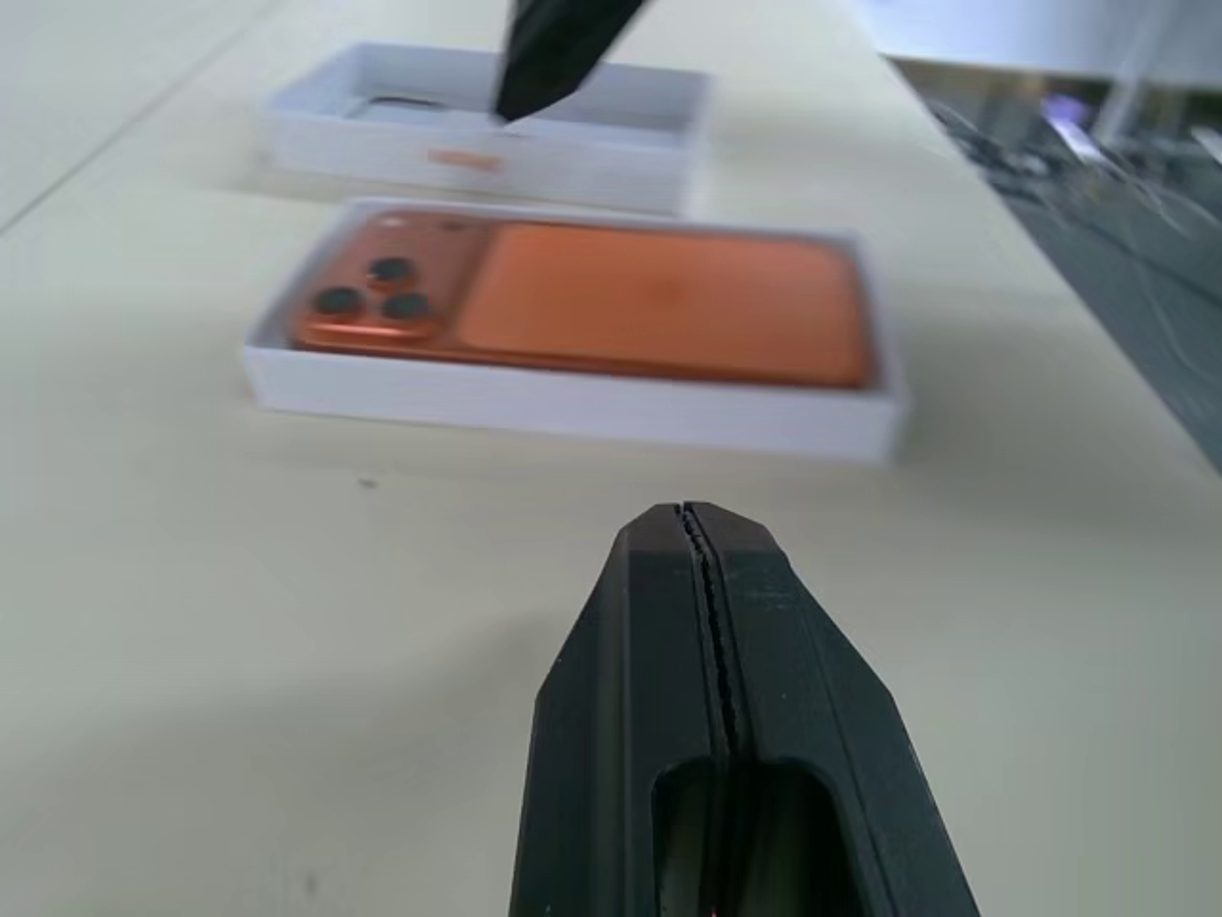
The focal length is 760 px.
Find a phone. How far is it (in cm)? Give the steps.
Position in the image: (396, 272)
Edges: (312, 280), (865, 314)
Apparent span = √((865 - 312)² + (314 - 280)²) = 554 px
Actual span ≈ 15.9 cm
Distance = focal length · actual span / apparent span = 760 · 15.9 / 554 = 21.8 cm
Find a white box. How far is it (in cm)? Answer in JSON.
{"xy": [443, 144], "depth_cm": 28.0}
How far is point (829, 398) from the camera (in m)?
0.19
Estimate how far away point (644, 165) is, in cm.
27.9
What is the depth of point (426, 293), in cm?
21.3
